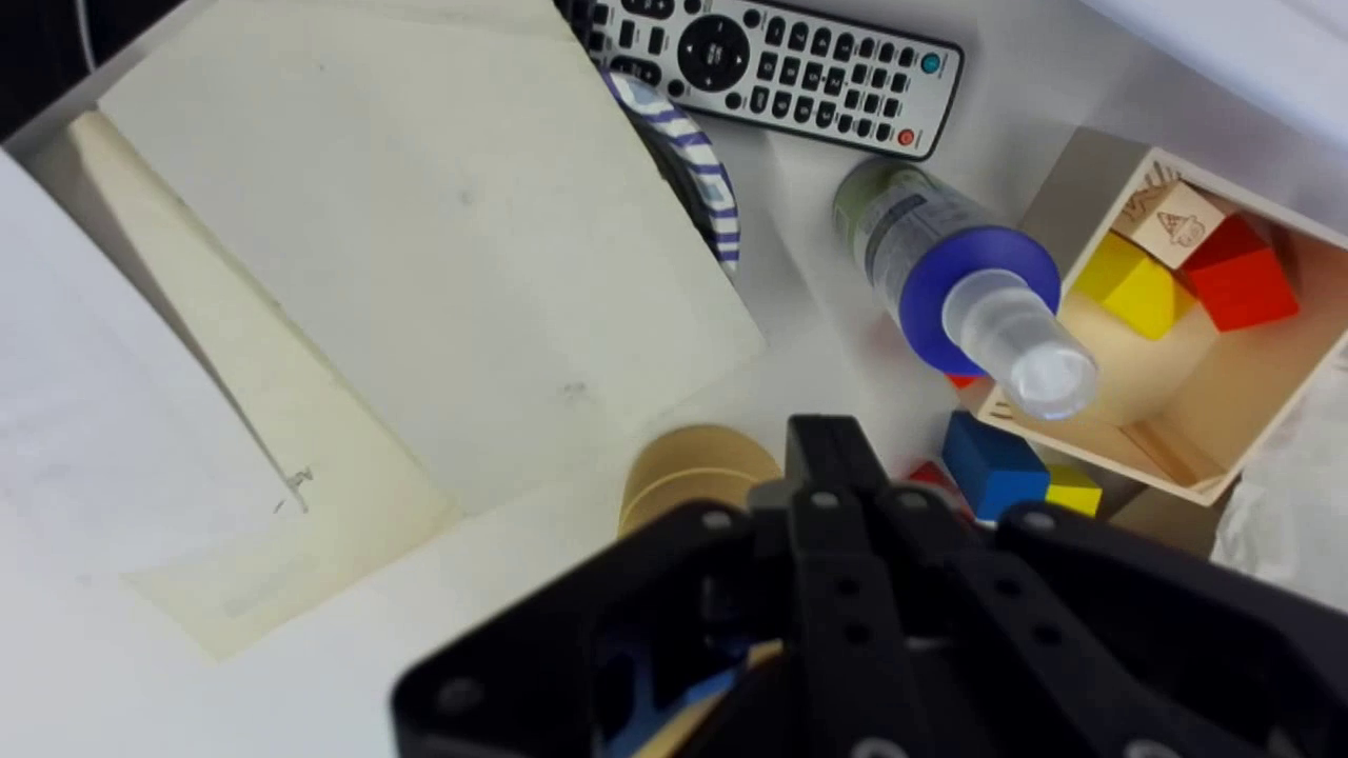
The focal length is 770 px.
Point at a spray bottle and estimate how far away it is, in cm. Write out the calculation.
Location: (928, 253)
Endpoints: (922, 360), (1006, 227)
Span in the image = sqrt((1006 - 922)**2 + (360 - 227)**2) = 157 px
Physical span ~ 5.3 cm
Distance = focal length * physical span / span in the image = 770 * 5.3 / 157 = 26.0 cm
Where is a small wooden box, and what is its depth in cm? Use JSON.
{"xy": [1115, 451], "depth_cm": 39.7}
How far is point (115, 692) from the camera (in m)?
0.47
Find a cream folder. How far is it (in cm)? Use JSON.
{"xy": [454, 232], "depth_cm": 33.0}
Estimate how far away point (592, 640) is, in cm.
9.4
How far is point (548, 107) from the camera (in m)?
0.31
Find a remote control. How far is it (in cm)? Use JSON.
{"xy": [799, 73], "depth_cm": 33.0}
